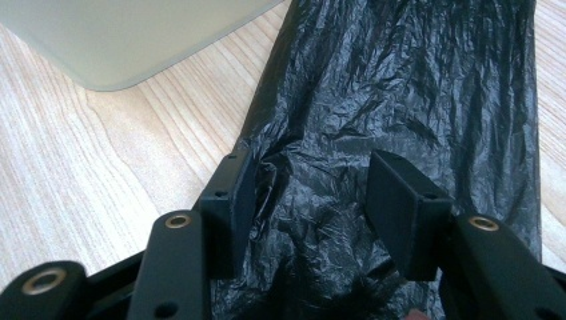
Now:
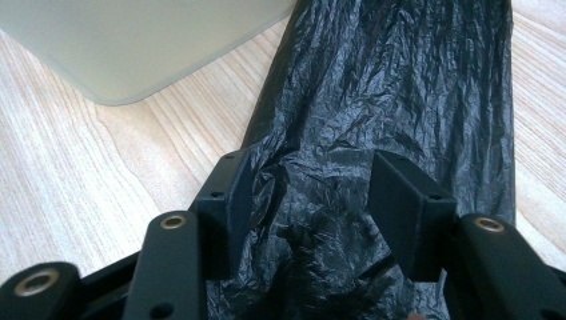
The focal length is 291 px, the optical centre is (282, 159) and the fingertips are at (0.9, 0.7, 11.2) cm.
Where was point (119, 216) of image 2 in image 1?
[110, 209]
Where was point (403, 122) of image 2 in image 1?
[416, 107]
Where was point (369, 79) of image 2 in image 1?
[378, 63]
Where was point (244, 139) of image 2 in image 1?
[244, 126]
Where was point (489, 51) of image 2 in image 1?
[509, 31]
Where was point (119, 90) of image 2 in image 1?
[111, 74]
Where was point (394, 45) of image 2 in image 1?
[405, 26]
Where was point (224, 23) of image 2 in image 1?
[222, 2]
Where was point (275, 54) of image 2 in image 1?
[277, 36]
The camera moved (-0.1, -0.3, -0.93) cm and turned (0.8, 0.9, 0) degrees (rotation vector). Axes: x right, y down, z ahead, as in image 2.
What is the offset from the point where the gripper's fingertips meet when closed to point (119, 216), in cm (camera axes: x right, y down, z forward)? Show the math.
Same point in image 1: (110, 209)
Lens distortion: small
Without the rotation = (110, 209) rotated by (-0.8, -0.9, 0) degrees = (103, 214)
Disparity in x = 103 - 119 = -16 px
Pixels from centre = 103 - 282 = -179 px
Depth = (focal length · move right - pixels from centre · move ahead) / disparity = (291 · (-0.1) - (-179) · (-0.93)) / (-16) = (-29.1 - 166.47) / (-16) = -195.57 / (-16) = 12.2 cm
Right of the camera = (x - centre x) · depth / focal length = (119 - 282) · 12.2 / 291 = -6.8 cm
Down from the camera = (y - centre y) · depth / focal length = (216 - 159) · 12.2 / 291 = 2.4 cm
From the fingertips = (right, down, depth) - fingertips = (-6.8, 2.4, 12.2) - (0.9, 0.7, 11.2) = (-7.7, 1.7, 1.0) cm
Between the fingers? no
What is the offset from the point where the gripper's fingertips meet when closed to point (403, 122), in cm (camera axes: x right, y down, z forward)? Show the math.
Same point in image 1: (416, 107)
Lens distortion: small
Without the rotation = (416, 107) rotated by (-0.8, -0.9, 0) degrees = (410, 112)
Disparity in y = 112 - 122 = -10 px
Pixels from centre = 112 - 159 = -47 px
Depth = (focal length · move down - pixels from centre · move ahead) / disparity = (291 · (-0.3) - (-47) · (-0.93)) / (-10) = (-87.3 - 43.71) / (-10) = -131.01 / (-10) = 13.1 cm
Right of the camera = (x - centre x) · depth / focal length = (403 - 282) · 13.1 / 291 = 5.4 cm
Down from the camera = (y - centre y) · depth / focal length = (122 - 159) · 13.1 / 291 = -1.7 cm
From the fingertips = (right, down, depth) - fingertips = (5.4, -1.7, 13.1) - (0.9, 0.7, 11.2) = (4.5, -2.4, 1.9) cm
Between the fingers? no
